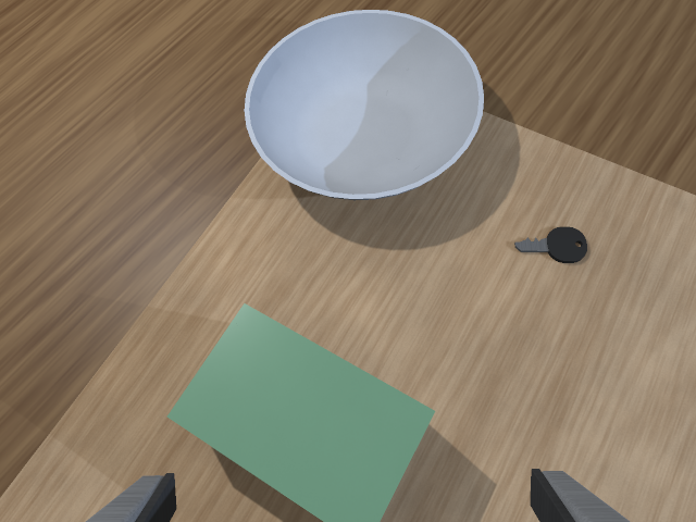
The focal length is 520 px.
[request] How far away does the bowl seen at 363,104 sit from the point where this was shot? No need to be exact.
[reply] 0.35 meters
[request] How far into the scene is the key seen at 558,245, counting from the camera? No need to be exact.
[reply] 0.30 meters
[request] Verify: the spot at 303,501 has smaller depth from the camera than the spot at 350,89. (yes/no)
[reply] Yes
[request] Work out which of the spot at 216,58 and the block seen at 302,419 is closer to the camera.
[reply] The block seen at 302,419
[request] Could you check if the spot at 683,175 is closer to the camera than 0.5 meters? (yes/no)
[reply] Yes
